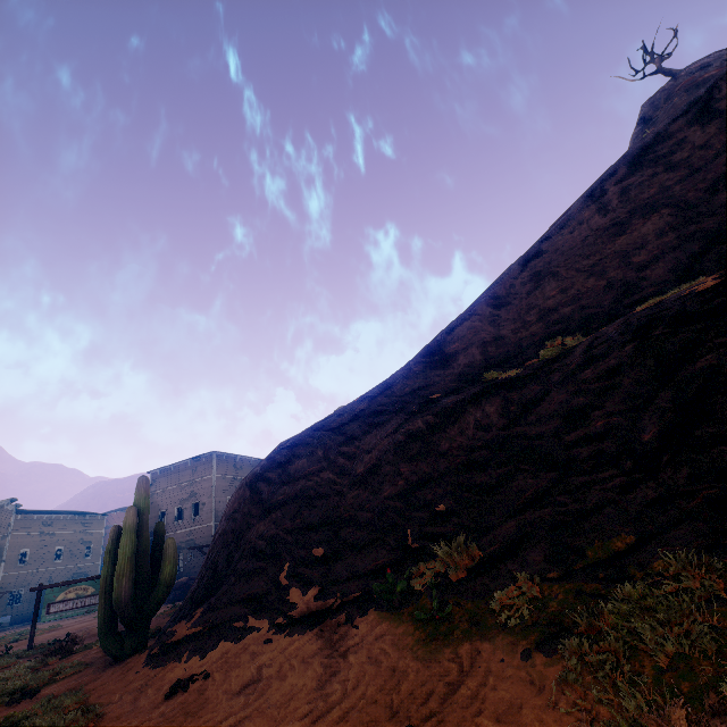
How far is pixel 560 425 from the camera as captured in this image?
7047 mm

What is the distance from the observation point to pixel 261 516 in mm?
10727

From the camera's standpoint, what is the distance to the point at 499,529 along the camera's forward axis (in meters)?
6.07

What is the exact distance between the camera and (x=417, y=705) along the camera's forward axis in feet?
11.4

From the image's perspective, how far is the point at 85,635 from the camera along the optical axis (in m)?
11.2

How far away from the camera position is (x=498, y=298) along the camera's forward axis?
13805 millimetres

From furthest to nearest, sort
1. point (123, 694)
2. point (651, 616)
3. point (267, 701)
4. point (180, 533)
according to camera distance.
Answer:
point (180, 533), point (123, 694), point (267, 701), point (651, 616)

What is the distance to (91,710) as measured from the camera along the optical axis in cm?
545

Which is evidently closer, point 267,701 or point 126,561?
point 267,701

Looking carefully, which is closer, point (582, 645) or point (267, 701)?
point (582, 645)

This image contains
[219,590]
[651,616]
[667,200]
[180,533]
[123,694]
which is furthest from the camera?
[180,533]

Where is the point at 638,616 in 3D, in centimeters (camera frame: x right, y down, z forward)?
(247, 227, 326)

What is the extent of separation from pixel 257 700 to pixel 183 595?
2572cm

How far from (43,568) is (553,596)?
59.5 metres

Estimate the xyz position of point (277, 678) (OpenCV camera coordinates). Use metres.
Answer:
(-1.15, 4.24, 4.89)

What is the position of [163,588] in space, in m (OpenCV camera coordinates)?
(-4.84, 5.45, 8.78)

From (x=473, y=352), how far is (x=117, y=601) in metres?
12.0

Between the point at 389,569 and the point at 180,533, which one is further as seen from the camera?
the point at 180,533

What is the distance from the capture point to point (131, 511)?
9.00 m

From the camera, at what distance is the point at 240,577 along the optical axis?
8.62m

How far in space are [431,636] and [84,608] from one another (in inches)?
660

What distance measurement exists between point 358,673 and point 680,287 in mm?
9710

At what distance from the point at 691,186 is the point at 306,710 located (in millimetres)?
14565
